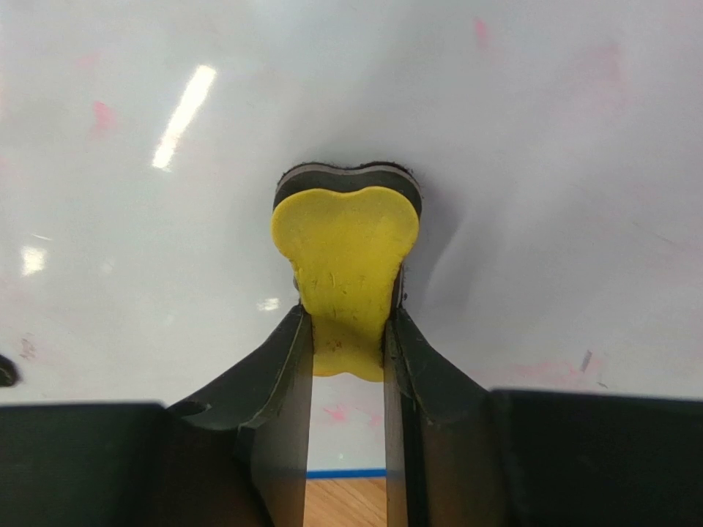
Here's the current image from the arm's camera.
How far is the surface at (186, 137) from where the picture was taken, in m? Leave out the unit.
0.146
Does the surface at (242, 246) appear deeper in the image than the yellow eraser at (345, 241)? True or false?
True
the surface at (340, 453) vs the surface at (112, 214), which is further away
surface at (340, 453)
Work out how far the yellow eraser at (345, 241) is from the surface at (112, 214). Report lengths in m. Leave out the unit.
0.094
Calculate the distance from the surface at (353, 338) to the surface at (242, 246). Report lengths in m. Leave out the unit.
0.058
What's the as-the-crow-flies distance from the surface at (649, 498) to the surface at (340, 453), in m? Leave out the unit.
0.195
Who's closer to the camera, the surface at (142, 374) or the surface at (649, 498)?
surface at (649, 498)
